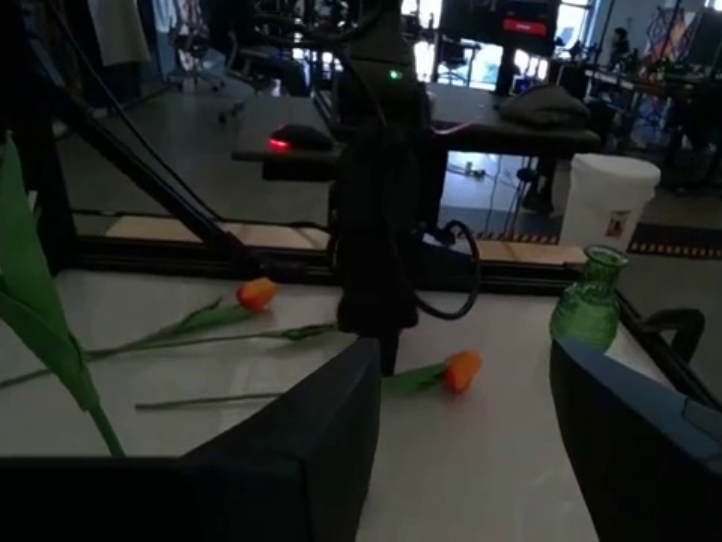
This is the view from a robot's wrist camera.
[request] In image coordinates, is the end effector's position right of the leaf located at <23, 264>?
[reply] Yes
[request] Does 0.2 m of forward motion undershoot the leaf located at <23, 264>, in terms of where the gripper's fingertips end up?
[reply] No
